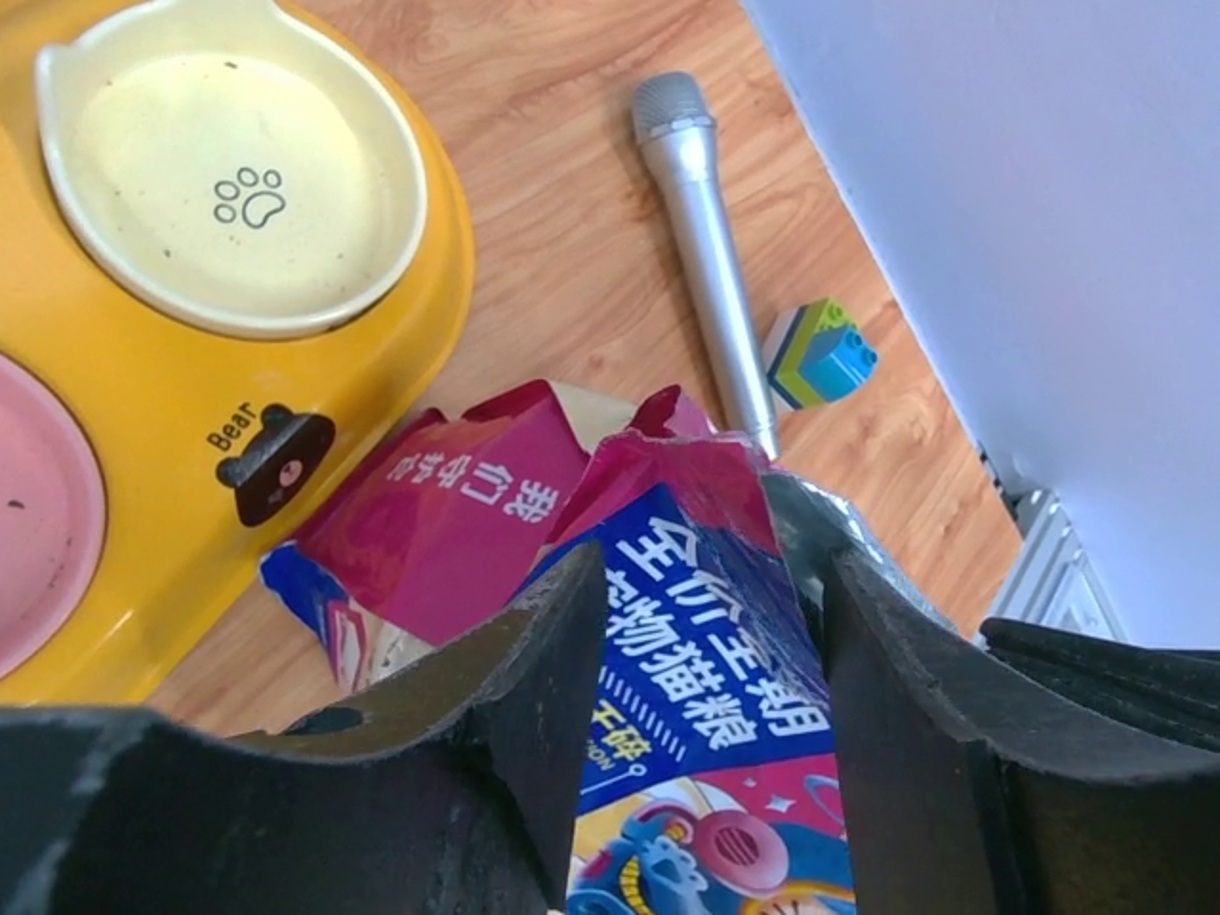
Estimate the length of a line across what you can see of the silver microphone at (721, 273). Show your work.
True size ≈ 22.8 cm
Endpoints: (658, 77), (779, 451)
Apparent size = √((779 - 658)² + (451 - 77)²) = 393 px
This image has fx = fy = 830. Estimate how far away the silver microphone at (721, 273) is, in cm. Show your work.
Depth = focal length · true size / apparent size = 830 · 22.8 / 393 = 48.2 cm
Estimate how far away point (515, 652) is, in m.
0.093
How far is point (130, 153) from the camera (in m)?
0.306
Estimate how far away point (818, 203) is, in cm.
59.9
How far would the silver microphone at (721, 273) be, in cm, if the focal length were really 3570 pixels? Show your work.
Depth = focal length · true size / apparent size = 3570 · 22.8 / 393 = 207.1 cm
